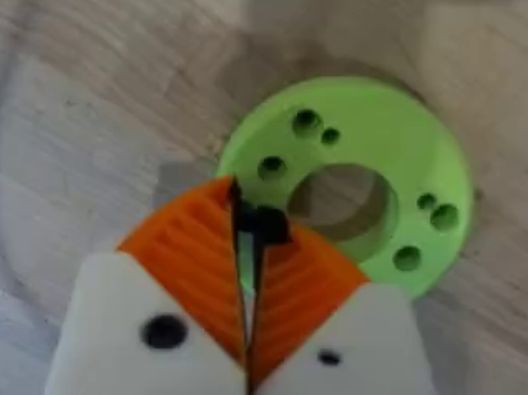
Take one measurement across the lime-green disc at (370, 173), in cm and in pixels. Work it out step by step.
True size ≈ 8.0 cm
Edge pixels: (260, 105), (466, 233)
Size in the image = √((466 − 260)² + (233 − 105)²) = 243 px
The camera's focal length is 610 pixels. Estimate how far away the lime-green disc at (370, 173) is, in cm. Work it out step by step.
Depth = focal length × true size ÷ size in the image = 610 × 8.0 ÷ 243 = 20.1 cm
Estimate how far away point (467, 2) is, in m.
0.20
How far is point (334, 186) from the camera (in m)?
0.21
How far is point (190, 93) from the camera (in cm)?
21.1
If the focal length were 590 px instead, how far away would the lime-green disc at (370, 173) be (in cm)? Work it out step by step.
Depth = focal length × true size ÷ size in the image = 590 × 8.0 ÷ 243 = 19.4 cm
